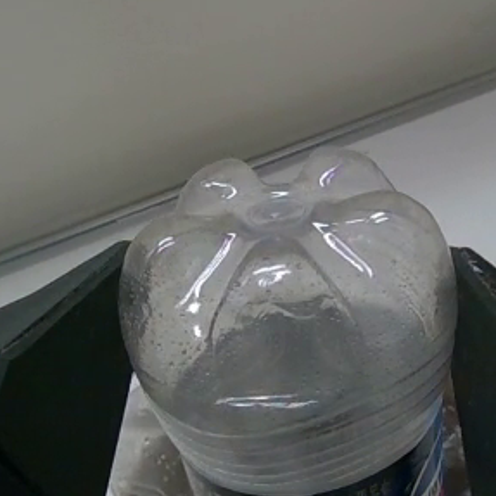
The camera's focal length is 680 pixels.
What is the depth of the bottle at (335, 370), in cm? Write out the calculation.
True span ≈ 5.7 cm
Edge pixels: (137, 372), (447, 370)
Apparent span = √((447 - 137)² + (372 - 370)²) = 310 px
Distance = focal length · true span / apparent span = 680 · 5.7 / 310 = 12.5 cm
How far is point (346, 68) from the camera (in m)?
0.76
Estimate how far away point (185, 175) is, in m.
0.77
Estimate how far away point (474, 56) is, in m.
0.81
